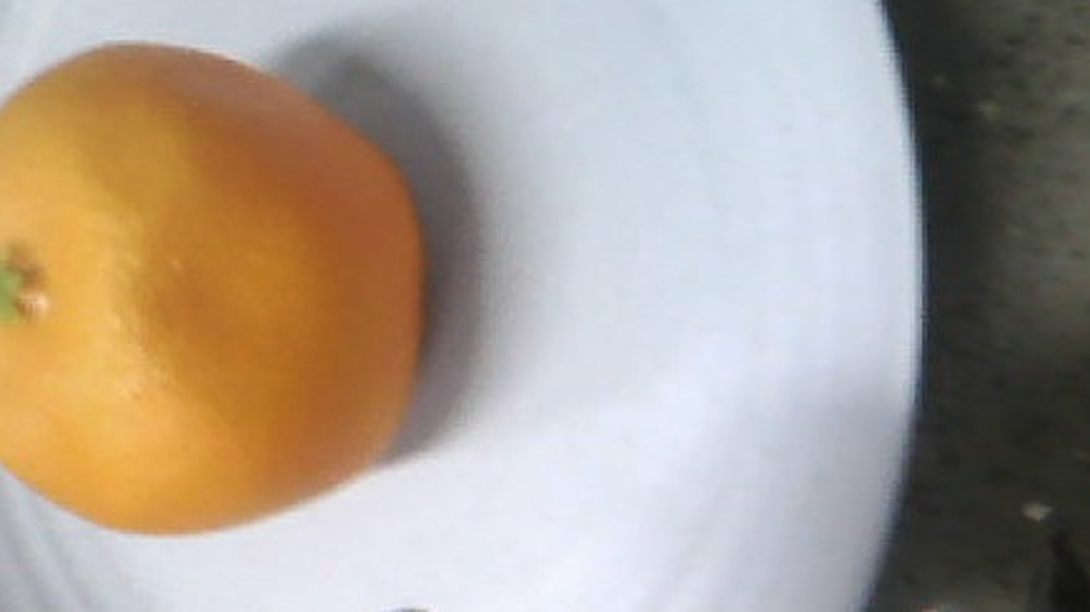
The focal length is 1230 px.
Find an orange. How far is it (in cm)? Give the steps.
Position in the image: (181, 257)
Opposite edges: (180, 48), (180, 530)
Apparent size = 530 − 48 = 482 px
Physical size ≈ 7.3 cm
Depth = focal length × physical size ÷ apparent size = 1230 × 7.3 ÷ 482 = 18.6 cm
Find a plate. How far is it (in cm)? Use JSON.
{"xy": [587, 1], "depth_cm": 20.5}
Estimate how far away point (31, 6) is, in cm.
24.8
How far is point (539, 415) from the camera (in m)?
0.210
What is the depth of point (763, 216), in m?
0.189
